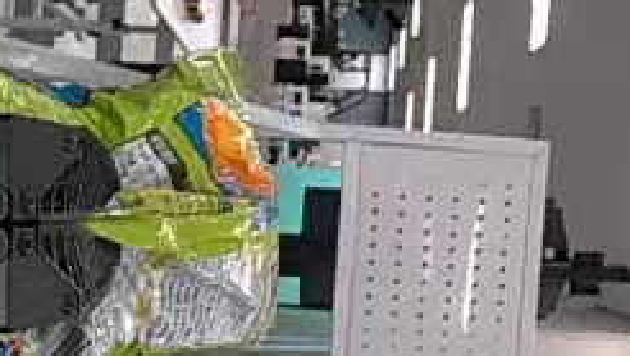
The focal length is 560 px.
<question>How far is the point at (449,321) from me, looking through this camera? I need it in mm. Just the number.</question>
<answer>518</answer>
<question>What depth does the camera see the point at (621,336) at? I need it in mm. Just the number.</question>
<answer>2123</answer>
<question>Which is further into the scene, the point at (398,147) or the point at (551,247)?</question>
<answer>point at (551,247)</answer>
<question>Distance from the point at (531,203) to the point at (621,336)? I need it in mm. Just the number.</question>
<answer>1982</answer>
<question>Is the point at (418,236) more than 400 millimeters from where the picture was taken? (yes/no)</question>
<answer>Yes.</answer>
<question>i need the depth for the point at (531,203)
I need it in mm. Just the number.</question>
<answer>517</answer>
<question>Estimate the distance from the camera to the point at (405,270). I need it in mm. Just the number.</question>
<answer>517</answer>
